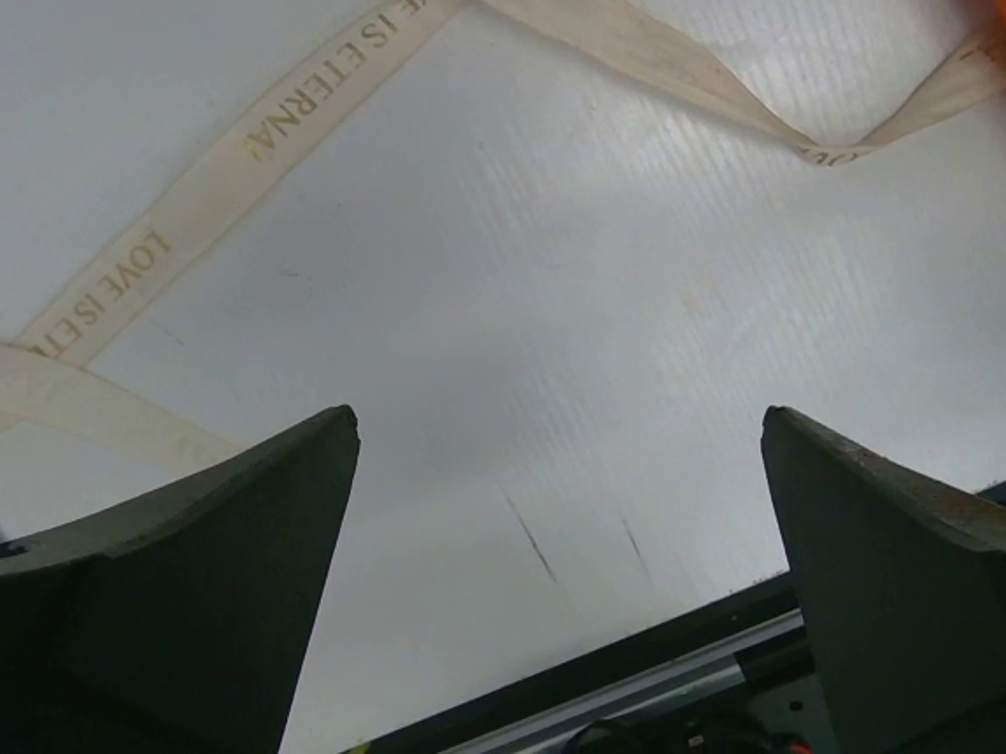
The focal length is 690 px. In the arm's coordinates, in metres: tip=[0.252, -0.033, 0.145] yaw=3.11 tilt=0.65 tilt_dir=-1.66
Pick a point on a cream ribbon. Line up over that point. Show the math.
Cream ribbon: pixel (579, 13)
Where the gripper would land: (549, 307)
Error right in the picture ≈ 0.012 m
Error up in the picture ≈ 0.110 m
Picture right, in the arm's axes = (cos(yaw), sin(yaw)) = (cos(3.11), sin(3.11)) = (-1.000, 0.032)
Picture up, in the arm's axes = (-sin(yaw), cos(yaw)) = (-0.032, -1.000)
Move = error right × picture right + error up × picture up = 0.012 × (-1.000, 0.032) + 0.110 × (-0.032, -1.000) = (-0.016, -0.110) m
Goal = tip + move = (0.252, -0.033) + (-0.016, -0.110) = (0.236, -0.143) m
Length of the move = √((-0.016)² + (-0.110)²) = 0.111 m
Already lined up (within 0.02 m)? 0.111 ≥ 0.02, so no
